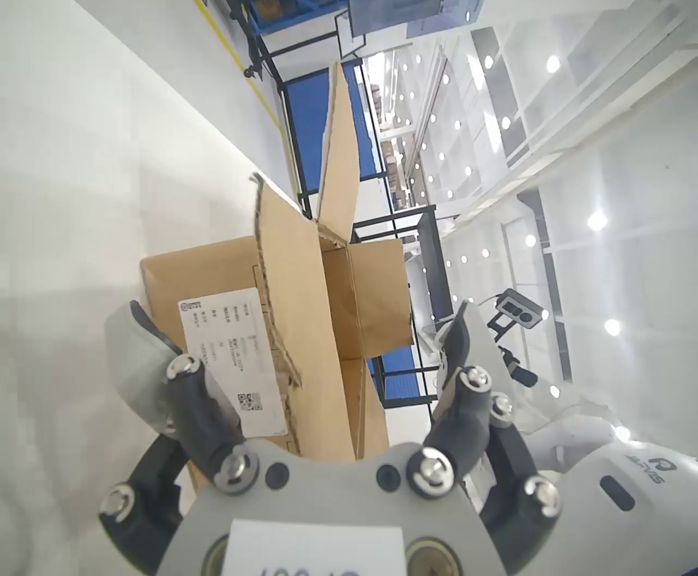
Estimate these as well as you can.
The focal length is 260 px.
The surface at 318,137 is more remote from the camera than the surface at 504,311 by 2.9 metres.
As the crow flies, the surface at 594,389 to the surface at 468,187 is 4.2 metres.
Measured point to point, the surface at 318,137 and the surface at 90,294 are 3.7 metres apart.
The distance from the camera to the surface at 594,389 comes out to 3.7 metres.
